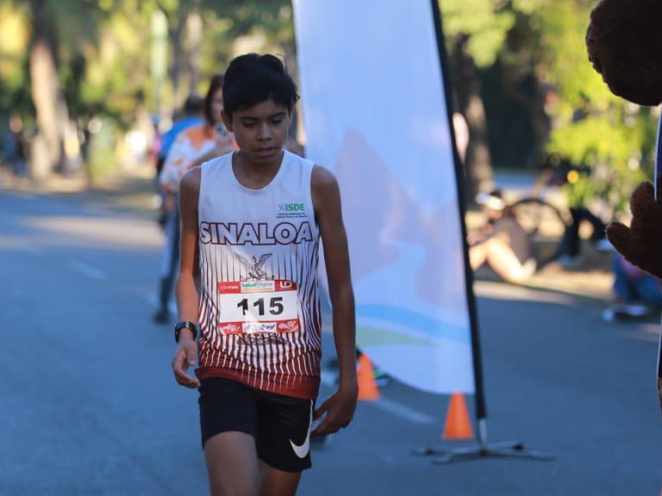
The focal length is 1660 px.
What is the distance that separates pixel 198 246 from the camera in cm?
477

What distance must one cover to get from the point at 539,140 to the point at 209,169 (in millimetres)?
31278

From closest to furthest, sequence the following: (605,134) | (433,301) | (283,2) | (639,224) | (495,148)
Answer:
(639,224), (433,301), (605,134), (283,2), (495,148)

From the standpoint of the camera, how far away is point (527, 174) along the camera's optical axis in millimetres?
46701

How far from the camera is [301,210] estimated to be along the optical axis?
184 inches

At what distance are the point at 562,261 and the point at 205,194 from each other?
14673mm

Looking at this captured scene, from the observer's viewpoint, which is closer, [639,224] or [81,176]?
[639,224]

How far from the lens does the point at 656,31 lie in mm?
4737

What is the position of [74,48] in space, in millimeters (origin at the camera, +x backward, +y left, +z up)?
(-51026, 7933, 6181)

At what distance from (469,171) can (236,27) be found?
4.86 metres

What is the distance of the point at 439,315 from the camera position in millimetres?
8004

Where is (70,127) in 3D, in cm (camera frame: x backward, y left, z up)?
(-6389, 1008, 466)

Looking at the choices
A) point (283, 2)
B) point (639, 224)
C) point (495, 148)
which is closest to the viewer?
point (639, 224)

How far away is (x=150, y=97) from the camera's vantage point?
2454 inches

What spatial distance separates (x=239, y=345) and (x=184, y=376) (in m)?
0.21

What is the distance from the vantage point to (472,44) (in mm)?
25879

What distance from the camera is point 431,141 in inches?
313

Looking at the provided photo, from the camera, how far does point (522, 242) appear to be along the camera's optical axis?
1806 cm

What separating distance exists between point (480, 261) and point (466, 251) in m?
9.41

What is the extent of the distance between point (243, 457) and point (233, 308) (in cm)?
43

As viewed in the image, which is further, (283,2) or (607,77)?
(283,2)

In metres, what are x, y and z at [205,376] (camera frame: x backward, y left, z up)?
(-4.69, 0.36, -0.37)

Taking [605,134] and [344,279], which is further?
[605,134]
